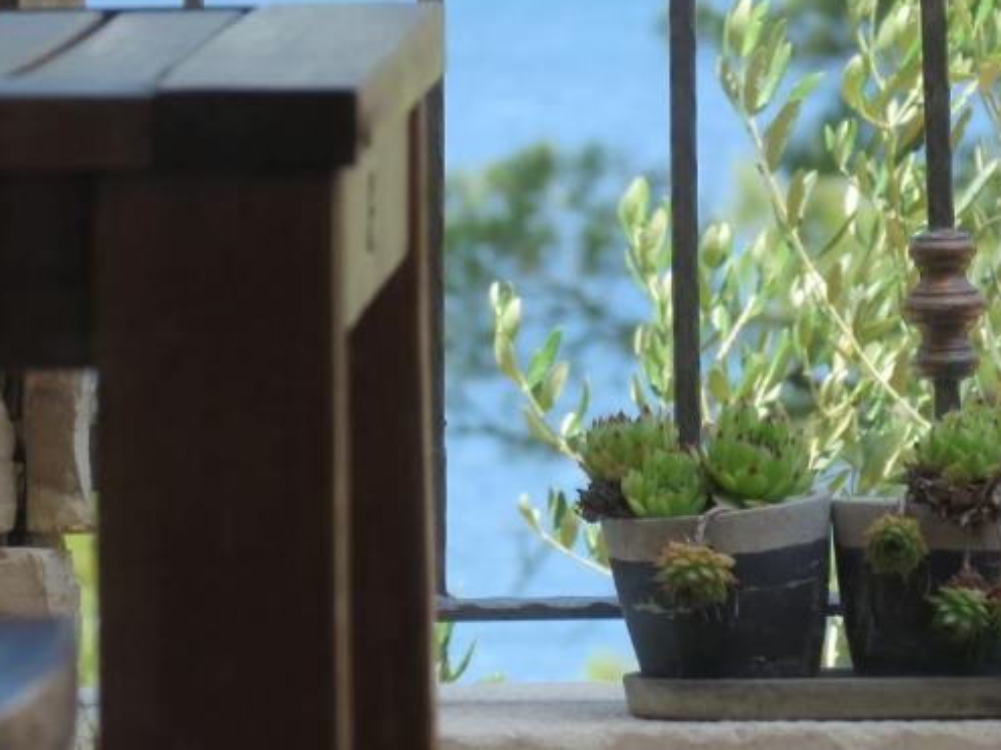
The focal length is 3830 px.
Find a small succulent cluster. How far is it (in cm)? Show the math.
Pixel: (688, 474)
Edges: (583, 472), (809, 459)
Span in pixels = √((809 - 583)² + (472 - 459)²) = 226 px
True span ≈ 10.9 cm
Distance = focal length · true span / span in pixels = 3830 · 10.9 / 226 = 184.7 cm
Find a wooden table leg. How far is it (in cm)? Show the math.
Pixel: (223, 461)
Edges: (219, 180), (227, 746)
Span in pixels = √((227 - 219)² + (746 - 180)²) = 566 px
True span ≈ 18.3 cm
Distance = focal length · true span / span in pixels = 3830 · 18.3 / 566 = 123.8 cm
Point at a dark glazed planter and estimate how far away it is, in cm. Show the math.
Pixel: (757, 601)
Edges: (619, 603), (826, 583)
Span in pixels = √((826 - 619)² + (603 - 583)²) = 208 px
True span ≈ 9.8 cm
Distance = focal length · true span / span in pixels = 3830 · 9.8 / 208 = 180.5 cm
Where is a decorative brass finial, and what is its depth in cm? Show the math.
Pixel: (945, 312)
Edges: (941, 229), (949, 409)
Span in pixels = √((949 - 941)² + (409 - 229)²) = 180 px
True span ≈ 9.1 cm
Distance = focal length · true span / span in pixels = 3830 · 9.1 / 180 = 193.6 cm
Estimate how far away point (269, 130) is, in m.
1.220
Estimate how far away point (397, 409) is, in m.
1.444
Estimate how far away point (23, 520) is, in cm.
184.4
